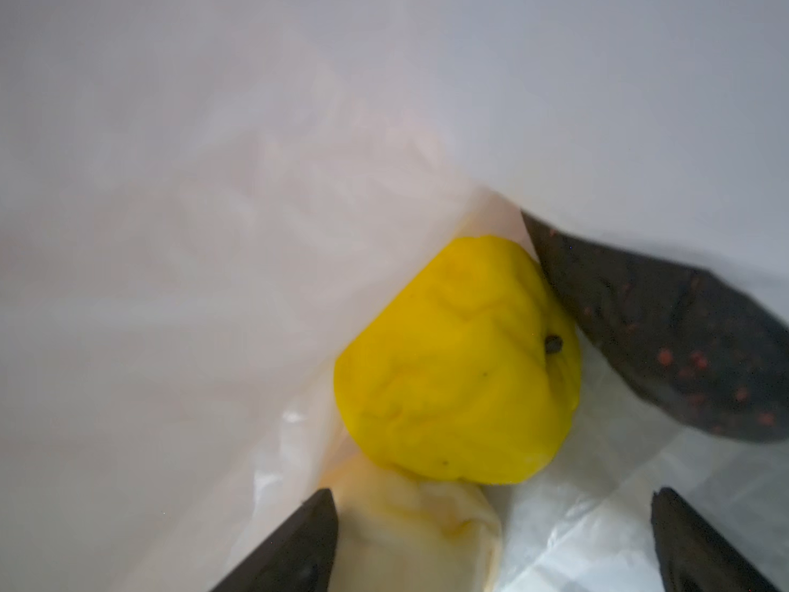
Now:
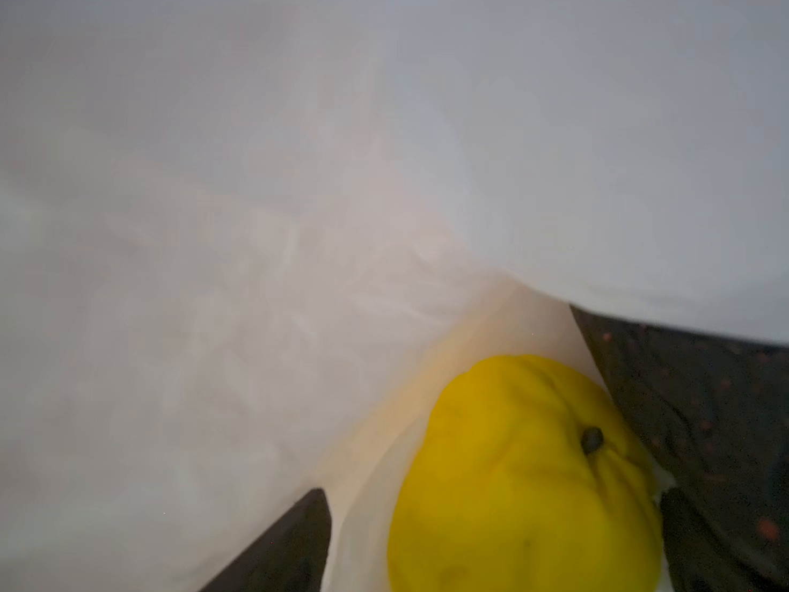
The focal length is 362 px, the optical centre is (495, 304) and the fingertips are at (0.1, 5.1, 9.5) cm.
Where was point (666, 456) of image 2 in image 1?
[594, 321]
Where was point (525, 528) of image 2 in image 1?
[485, 364]
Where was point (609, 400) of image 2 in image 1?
[558, 300]
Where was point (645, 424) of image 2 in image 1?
[579, 298]
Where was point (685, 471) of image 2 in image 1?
[608, 330]
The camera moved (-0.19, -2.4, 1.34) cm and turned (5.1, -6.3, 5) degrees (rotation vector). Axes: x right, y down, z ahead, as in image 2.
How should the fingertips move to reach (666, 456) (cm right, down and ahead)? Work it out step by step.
Same point in image 1: (594, 321)
Lens distortion: small
With the camera's turn undone = (594, 321) rotated by (-5.1, 6.3, -5) degrees = (642, 344)
Shift in y = 344 - 456 = -112 px
Pixels from centre = 344 - 304 = 40 px
Depth = (focal length · move down - pixels from centre · move ahead) / shift = (362 · (-2.4) - 40 · 1.34) / (-112) = (-868.8 - 53.6) / (-112) = -922.4 / (-112) = 8.2 cm
Right of the camera ≈ 3.9 cm
Down from the camera ≈ 3.2 cm
From the fingertips = (right, down, depth) - fingertips = (3.9, 3.2, 8.2) - (0.1, 5.1, 9.5) = (3.8, -1.9, -1.3) cm
Between the fingers? no
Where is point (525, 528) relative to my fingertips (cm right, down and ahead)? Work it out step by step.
Same point in image 1: (485, 364)
Lens distortion: small
With the camera's turn undone = (485, 364) rotated by (-5.1, 6.3, -5) degrees = (532, 397)
Shift in y = 397 - 528 = -131 px
Pixels from centre = 397 - 304 = 93 px
Depth = (focal length · move down - pixels from centre · move ahead) / shift = (362 · (-2.4) - 93 · 1.34) / (-131) = (-868.8 - 124.62) / (-131) = -993.42 / (-131) = 7.6 cm
Right of the camera ≈ 0.6 cm
Down from the camera ≈ 4.4 cm
From the fingertips = (right, down, depth) - fingertips = (0.6, 4.4, 7.6) - (0.1, 5.1, 9.5) = (0.5, -0.7, -1.9) cm
Between the fingers? maybe
